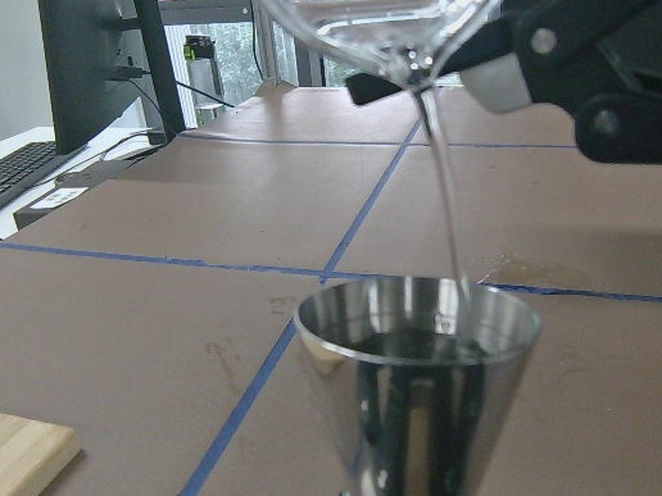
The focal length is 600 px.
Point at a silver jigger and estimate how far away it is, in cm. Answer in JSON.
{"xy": [416, 372], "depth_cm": 9.6}
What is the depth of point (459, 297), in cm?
13.5
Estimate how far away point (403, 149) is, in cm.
90.6
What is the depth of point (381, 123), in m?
1.04
